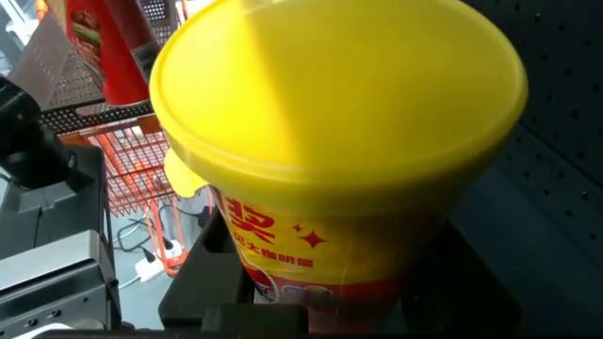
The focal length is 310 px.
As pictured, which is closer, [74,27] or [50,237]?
[74,27]

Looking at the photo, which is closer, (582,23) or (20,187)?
(582,23)

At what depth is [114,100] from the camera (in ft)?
0.89

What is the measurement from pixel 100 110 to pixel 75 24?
1.436 ft

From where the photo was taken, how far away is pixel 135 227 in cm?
145.5

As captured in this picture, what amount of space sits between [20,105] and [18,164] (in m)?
0.09

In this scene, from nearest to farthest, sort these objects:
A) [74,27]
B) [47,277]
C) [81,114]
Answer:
[74,27], [47,277], [81,114]

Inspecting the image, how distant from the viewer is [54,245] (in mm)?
429

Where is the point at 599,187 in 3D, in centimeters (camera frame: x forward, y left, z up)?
(26.3, -25.7, -1.7)

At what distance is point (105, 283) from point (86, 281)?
0.03 meters

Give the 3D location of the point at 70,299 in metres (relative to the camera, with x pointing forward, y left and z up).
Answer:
(0.407, 0.305, -0.176)

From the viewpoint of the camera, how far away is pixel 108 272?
17.19 inches

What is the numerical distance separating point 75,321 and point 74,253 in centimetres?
8.9

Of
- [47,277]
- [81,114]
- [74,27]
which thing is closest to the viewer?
[74,27]

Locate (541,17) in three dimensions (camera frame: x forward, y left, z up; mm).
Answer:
(278, -219, 137)

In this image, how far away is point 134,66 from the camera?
261mm

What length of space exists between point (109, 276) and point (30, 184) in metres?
0.20

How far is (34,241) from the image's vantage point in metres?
0.43

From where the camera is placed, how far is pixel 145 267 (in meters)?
1.32

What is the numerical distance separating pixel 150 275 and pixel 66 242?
0.98 meters

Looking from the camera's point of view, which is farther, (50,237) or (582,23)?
(50,237)

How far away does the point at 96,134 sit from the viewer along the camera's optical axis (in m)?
0.64

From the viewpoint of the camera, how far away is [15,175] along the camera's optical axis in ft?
1.50
